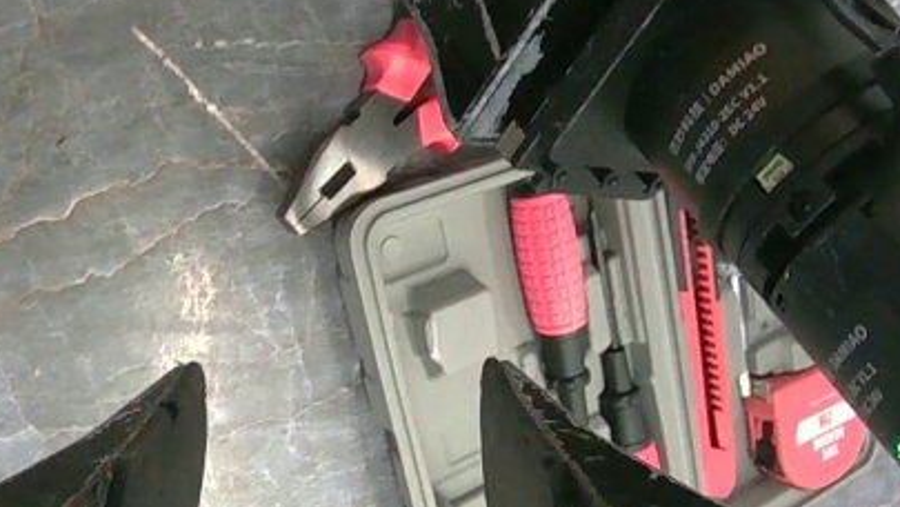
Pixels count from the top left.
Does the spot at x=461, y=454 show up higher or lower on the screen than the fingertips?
lower
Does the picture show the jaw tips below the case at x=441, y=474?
no
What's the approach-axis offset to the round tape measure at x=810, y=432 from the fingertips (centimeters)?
12 centimeters
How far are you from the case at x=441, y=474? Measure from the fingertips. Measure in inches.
8 inches
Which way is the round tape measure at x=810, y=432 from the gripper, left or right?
right
